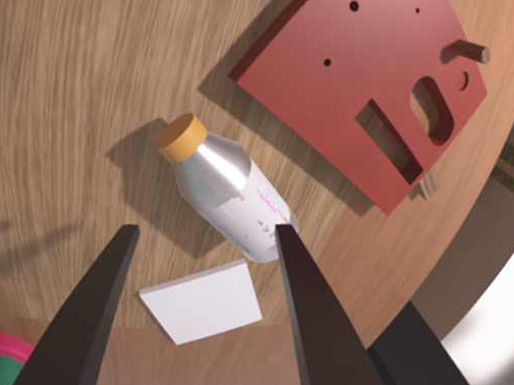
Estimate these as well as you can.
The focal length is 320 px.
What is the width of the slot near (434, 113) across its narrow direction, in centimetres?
Approx. 3.4 cm
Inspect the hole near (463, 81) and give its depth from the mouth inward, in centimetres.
Approx. 0.4 cm
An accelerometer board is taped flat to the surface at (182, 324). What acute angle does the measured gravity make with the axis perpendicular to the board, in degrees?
Approx. 0°
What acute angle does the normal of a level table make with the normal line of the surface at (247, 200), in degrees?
Approx. 22°
